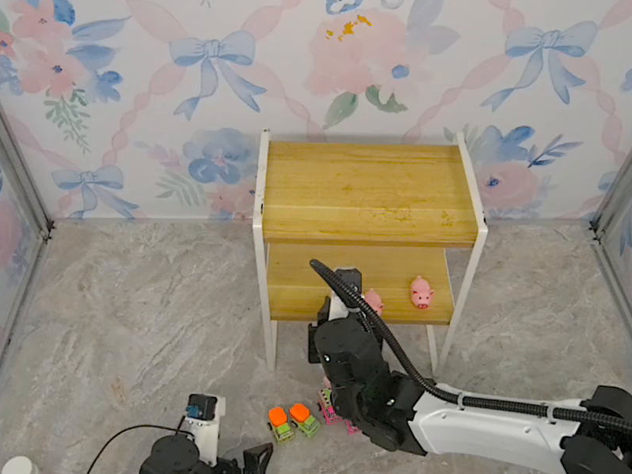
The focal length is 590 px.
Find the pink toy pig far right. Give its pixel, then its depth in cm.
(422, 290), 88.2 cm
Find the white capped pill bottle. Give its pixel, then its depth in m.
(21, 473), 0.819 m
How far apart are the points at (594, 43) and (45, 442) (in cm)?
109.6
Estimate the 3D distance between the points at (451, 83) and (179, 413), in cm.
72.7
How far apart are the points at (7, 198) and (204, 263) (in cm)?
40.3
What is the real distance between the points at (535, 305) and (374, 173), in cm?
47.7
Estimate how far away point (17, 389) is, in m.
0.99
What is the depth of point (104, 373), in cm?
100.5
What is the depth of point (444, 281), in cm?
92.6
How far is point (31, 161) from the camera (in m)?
1.14
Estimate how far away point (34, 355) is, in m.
1.03
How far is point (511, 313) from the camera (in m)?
1.08
